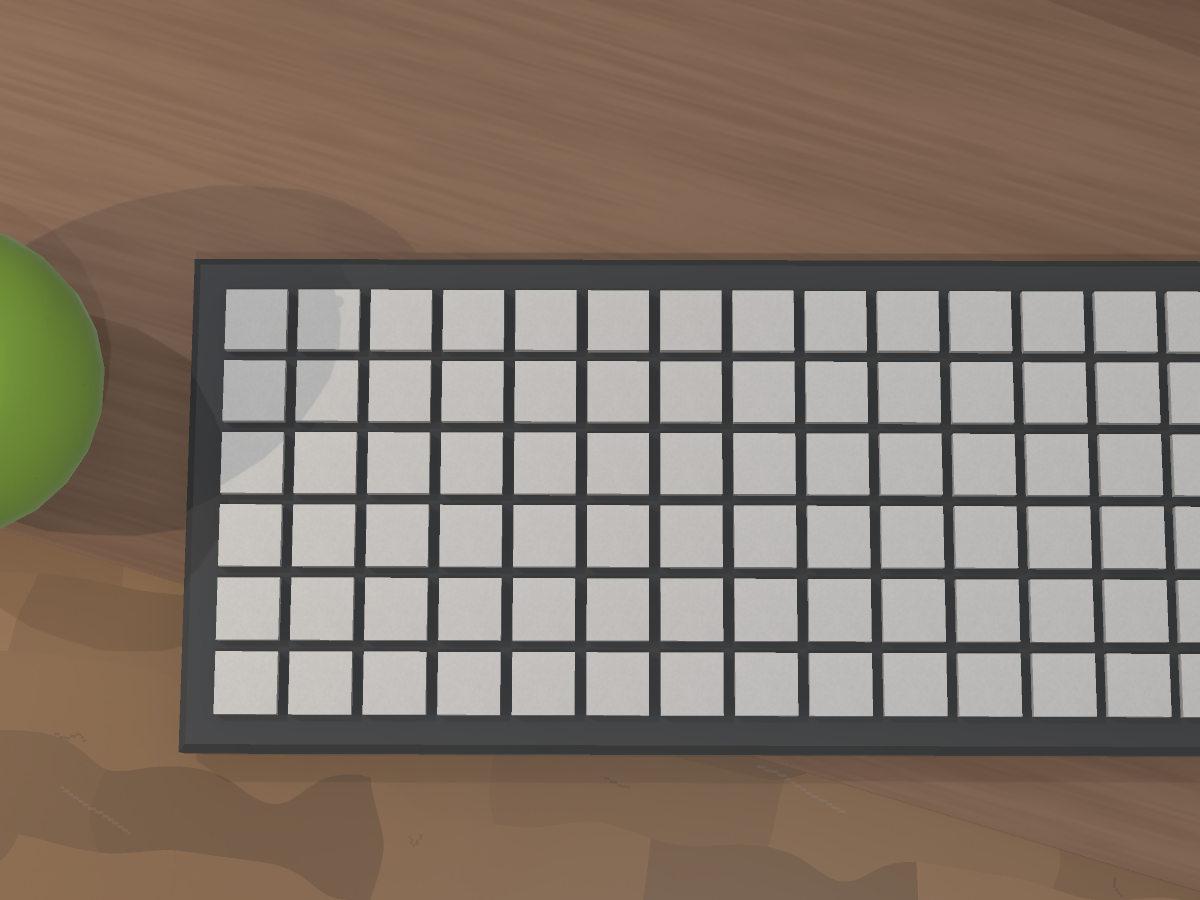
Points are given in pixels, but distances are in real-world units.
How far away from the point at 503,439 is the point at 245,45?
5.30 inches

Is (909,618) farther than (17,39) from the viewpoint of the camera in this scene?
No

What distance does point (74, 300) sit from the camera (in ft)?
1.892

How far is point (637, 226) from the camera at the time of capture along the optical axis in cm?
62.5

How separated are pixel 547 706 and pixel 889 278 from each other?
14.4 cm

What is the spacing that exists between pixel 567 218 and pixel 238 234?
89mm

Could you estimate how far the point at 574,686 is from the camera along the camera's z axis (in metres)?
0.587

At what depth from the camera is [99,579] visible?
24.01 inches

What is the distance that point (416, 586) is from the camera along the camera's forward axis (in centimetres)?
59.2

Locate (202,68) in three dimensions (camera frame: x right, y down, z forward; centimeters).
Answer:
(-10.9, -10.5, 63.2)

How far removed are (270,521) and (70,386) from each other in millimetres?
64

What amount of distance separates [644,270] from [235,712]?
0.157m

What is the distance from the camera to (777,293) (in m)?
0.604

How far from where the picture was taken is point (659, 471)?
59.9 cm

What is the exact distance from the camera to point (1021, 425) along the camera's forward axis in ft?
1.973

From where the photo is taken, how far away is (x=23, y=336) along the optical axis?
0.554m

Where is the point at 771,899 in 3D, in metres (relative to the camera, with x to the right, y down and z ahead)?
(0.044, 0.116, 0.596)

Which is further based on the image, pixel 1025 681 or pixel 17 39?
pixel 17 39

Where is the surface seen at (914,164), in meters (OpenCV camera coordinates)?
(0.086, -0.078, 0.627)
